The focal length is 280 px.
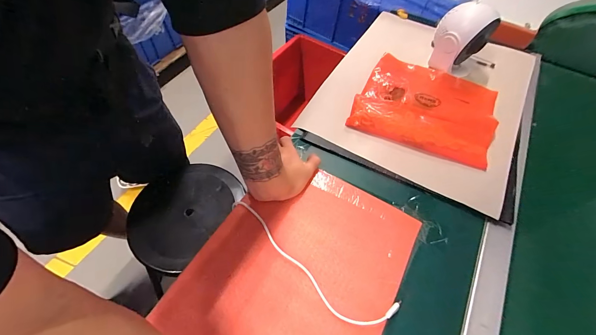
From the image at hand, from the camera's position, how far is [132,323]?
0.241 m

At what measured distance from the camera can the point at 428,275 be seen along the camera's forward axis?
392mm

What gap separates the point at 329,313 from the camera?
348 mm

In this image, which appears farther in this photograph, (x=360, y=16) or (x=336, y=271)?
(x=360, y=16)

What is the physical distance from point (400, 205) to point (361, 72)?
12.05 inches

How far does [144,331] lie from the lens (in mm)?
242

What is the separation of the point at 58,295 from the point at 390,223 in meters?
0.386

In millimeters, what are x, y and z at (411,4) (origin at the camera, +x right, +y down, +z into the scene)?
(301, -435, 739)

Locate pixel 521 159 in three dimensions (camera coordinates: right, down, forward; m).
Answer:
(0.401, -0.014, 0.499)

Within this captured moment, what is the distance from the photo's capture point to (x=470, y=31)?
1.752 feet

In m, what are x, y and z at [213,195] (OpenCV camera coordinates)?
(-0.234, 0.079, 0.772)

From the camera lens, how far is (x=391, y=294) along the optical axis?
1.186 feet

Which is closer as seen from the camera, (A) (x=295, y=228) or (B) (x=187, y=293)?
(B) (x=187, y=293)

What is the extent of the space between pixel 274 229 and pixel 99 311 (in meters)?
0.220

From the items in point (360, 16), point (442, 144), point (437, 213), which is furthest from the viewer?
point (360, 16)

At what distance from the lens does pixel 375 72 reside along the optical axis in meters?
0.590

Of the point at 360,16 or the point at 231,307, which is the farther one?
the point at 360,16

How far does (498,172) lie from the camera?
487mm

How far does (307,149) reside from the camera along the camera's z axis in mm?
502

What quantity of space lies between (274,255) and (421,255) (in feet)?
0.705

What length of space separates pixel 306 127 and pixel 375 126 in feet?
0.420

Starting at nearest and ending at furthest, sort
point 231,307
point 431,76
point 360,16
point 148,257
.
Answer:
1. point 231,307
2. point 431,76
3. point 148,257
4. point 360,16

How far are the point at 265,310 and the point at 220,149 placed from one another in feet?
3.566
